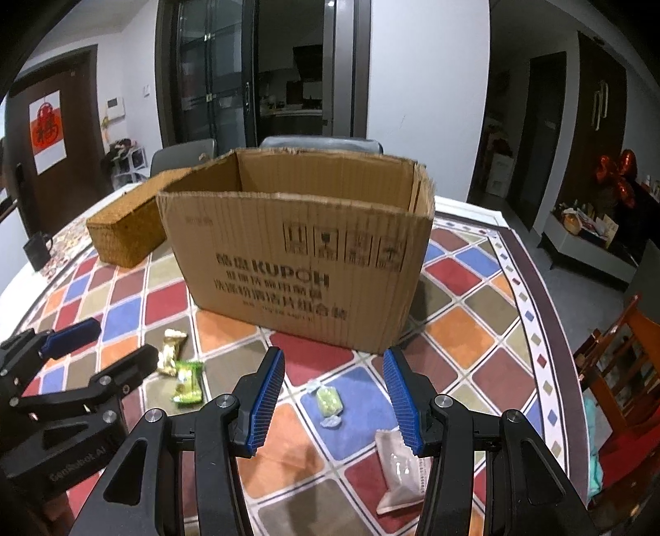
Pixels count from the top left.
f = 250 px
Point (411,151) — depth in centimetres? Roughly is fine.
Approximately 114 cm.
Guess how far point (182,131) is from the lens. Give it in centimetres. Roughly is fine.
It's roughly 146 cm from the lens.
How far away from the viewer does point (485,270) sit in centimetres? Roughly is fine.
Close to 35 cm.
Range to point (324,240) in centimetres? Roughly is fine.
Somewhere near 16 cm.
Give the depth of point (380,92) relative to the camera. Give it in centimetres. Roughly is fine.
I'd estimate 98 cm.
Is point (467,358) more distant from the camera than 57 cm?
nope
